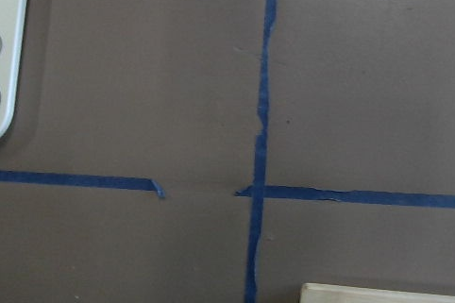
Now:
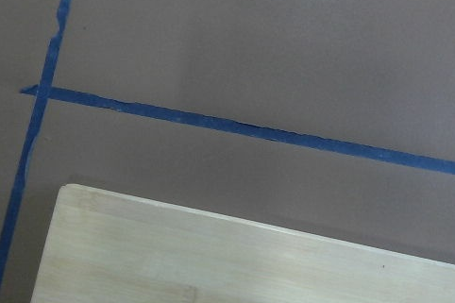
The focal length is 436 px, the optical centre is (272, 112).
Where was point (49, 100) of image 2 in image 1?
[265, 199]
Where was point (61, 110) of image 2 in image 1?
[280, 208]
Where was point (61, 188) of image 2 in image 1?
[303, 291]
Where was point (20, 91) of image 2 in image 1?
[235, 194]
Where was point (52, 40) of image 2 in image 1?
[258, 138]
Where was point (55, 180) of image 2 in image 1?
[286, 281]
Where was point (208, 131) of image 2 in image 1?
[435, 211]
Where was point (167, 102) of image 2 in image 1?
[386, 185]
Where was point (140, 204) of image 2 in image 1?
[387, 299]
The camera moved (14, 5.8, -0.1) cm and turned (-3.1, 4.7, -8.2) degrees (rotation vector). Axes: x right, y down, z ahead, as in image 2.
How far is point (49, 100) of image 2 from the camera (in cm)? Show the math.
Same point in image 1: (265, 199)
Lens distortion: small
Corrected for the turn = (265, 199) rotated by (3.1, -4.7, 8.2) degrees = (219, 171)
Parallax in x = 219 - 49 = 170 px
Pixels from centre = 219 - 272 = -53 px
Depth = (focal length * move right - pixels from centre * move ahead) / parallax = (436 * 14 - (-53) * (-0.1)) / 170 = (6104 - 5.3) / 170 = 6098.7 / 170 = 35.9 cm
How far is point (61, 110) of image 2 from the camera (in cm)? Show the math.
Same point in image 1: (280, 208)
Lens distortion: small
Corrected for the turn = (280, 208) rotated by (3.1, -4.7, 8.2) degrees = (232, 181)
Parallax in x = 232 - 61 = 171 px
Pixels from centre = 232 - 272 = -40 px
Depth = (focal length * move right - pixels from centre * move ahead) / parallax = (436 * 14 - (-40) * (-0.1)) / 171 = (6104 - 4) / 171 = 6100 / 171 = 35.7 cm
